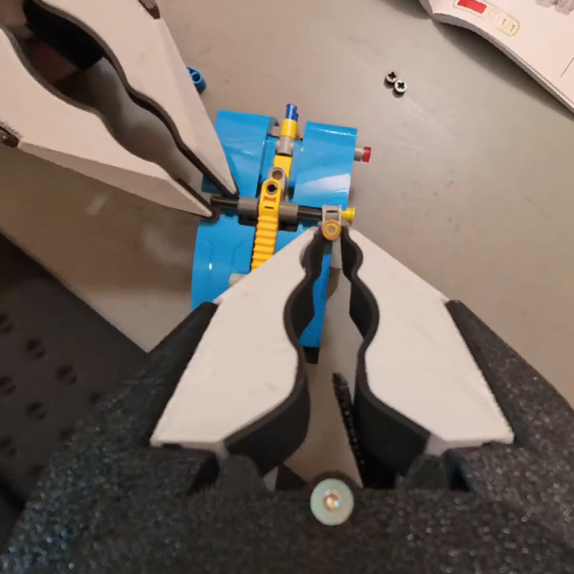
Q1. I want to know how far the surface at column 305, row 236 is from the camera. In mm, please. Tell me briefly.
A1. Roughly 124 millimetres from the viewpoint.

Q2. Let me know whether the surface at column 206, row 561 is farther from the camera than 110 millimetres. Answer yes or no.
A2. No

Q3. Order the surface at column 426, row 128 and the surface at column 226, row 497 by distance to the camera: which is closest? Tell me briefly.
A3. Looks like the surface at column 226, row 497.

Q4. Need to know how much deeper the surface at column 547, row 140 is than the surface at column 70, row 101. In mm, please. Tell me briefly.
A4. Estimated 61 millimetres.

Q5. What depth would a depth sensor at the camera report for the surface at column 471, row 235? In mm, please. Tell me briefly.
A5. Roughly 200 millimetres from the viewpoint.

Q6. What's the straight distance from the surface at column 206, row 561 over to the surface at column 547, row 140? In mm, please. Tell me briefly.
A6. About 250 millimetres.

